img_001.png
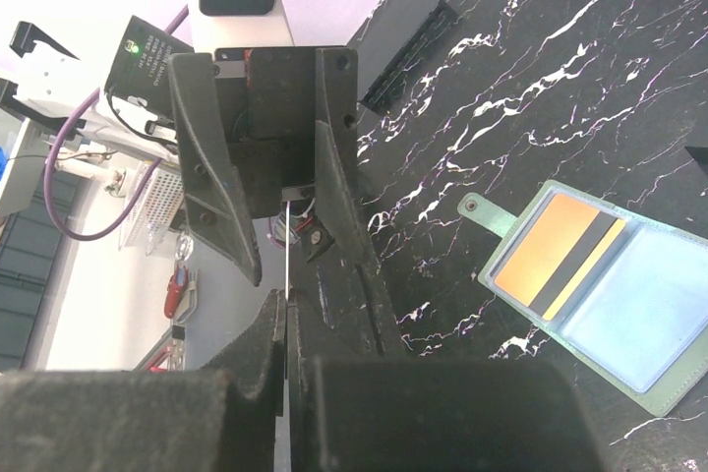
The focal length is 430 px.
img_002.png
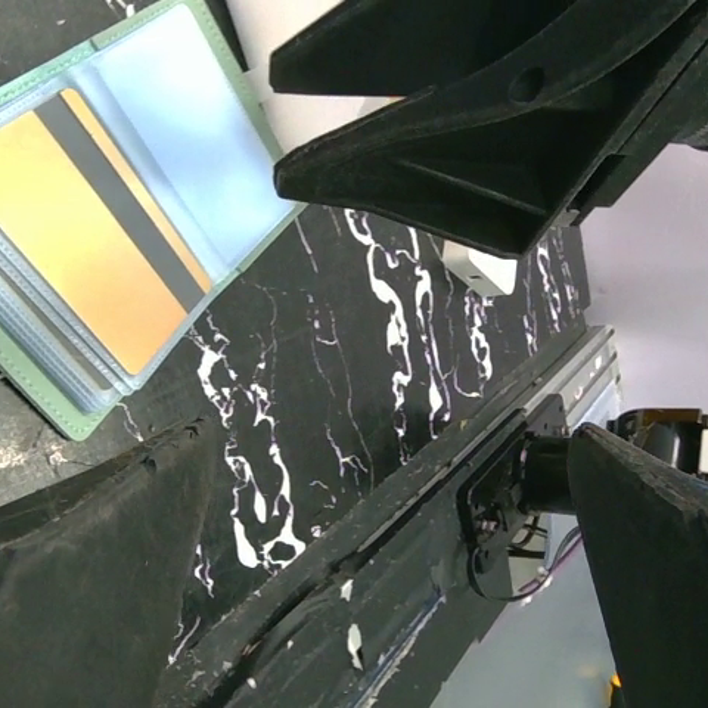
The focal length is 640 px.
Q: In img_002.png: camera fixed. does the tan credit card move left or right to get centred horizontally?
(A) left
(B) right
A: B
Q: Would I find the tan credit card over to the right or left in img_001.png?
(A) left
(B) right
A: B
